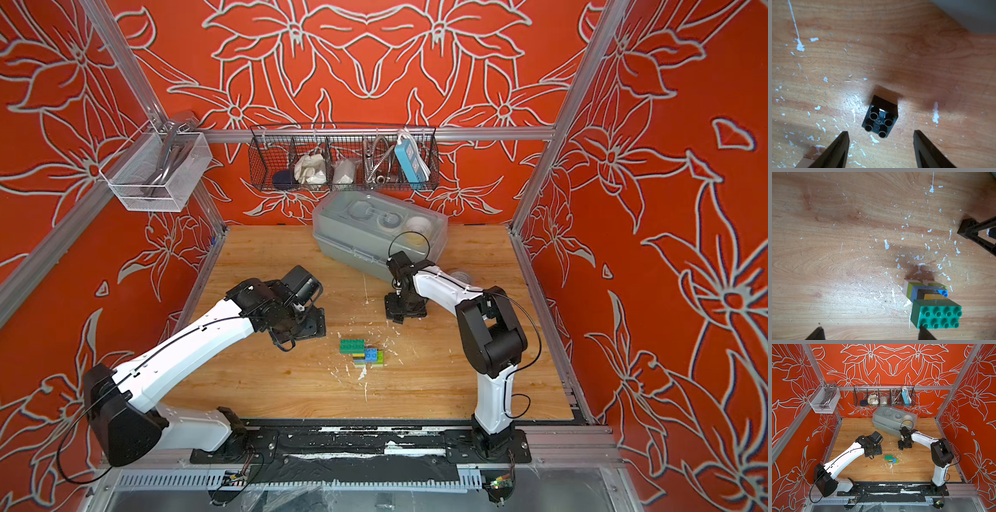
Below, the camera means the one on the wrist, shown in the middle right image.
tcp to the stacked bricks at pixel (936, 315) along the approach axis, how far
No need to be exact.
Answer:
roughly 2 inches
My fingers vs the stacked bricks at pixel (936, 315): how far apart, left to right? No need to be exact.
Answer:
right: 3 inches
